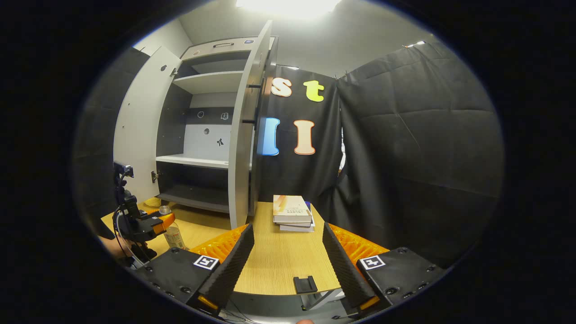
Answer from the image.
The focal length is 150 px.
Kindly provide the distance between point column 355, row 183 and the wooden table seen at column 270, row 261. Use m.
0.802
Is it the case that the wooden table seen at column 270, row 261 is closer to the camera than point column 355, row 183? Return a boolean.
True
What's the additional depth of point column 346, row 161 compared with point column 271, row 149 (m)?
0.153
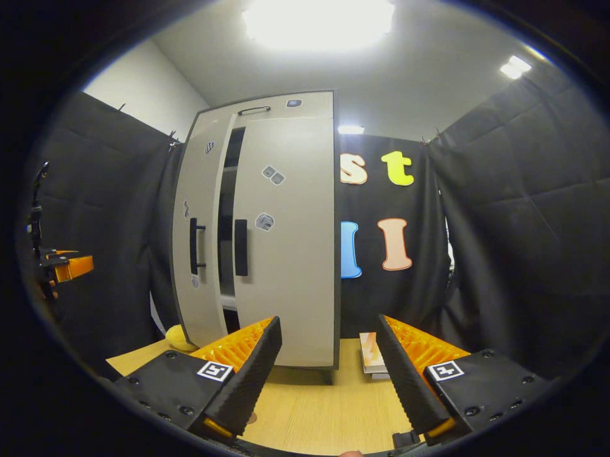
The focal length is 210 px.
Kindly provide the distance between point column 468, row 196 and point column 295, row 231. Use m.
0.867
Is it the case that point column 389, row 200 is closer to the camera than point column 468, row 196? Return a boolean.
False
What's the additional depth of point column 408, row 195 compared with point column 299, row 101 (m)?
0.494
